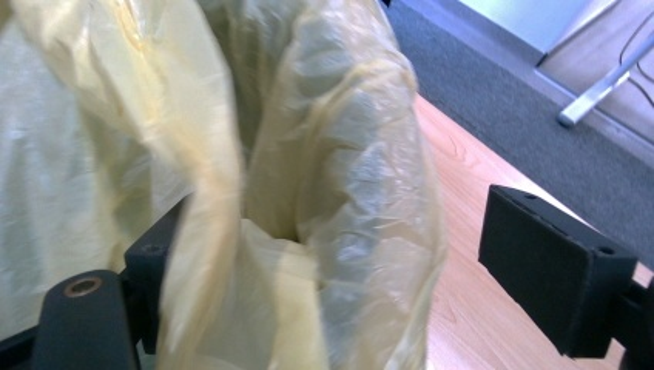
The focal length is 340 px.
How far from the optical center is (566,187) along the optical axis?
1.212 meters

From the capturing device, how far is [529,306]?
0.261 ft

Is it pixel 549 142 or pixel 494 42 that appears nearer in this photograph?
pixel 549 142

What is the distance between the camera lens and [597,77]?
1.522 metres

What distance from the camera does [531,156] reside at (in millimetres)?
1272

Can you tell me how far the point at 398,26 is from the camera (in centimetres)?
161.8

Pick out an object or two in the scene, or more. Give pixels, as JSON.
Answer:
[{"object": "bag", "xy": [347, 208]}]

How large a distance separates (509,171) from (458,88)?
1117 millimetres

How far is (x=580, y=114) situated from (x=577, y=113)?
13mm

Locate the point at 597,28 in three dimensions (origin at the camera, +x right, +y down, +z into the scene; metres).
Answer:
(1.388, -0.800, 1.705)

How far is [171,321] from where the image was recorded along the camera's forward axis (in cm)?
6.6

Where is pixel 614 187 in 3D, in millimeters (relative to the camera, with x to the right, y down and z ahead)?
(1065, 10, 1229)

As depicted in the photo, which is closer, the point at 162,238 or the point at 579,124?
the point at 162,238

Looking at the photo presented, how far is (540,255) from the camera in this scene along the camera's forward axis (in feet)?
0.247

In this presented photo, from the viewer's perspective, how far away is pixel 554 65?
1.551 metres

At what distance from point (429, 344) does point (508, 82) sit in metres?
1.475

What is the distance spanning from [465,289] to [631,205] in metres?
1.264

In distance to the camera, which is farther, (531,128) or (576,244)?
(531,128)
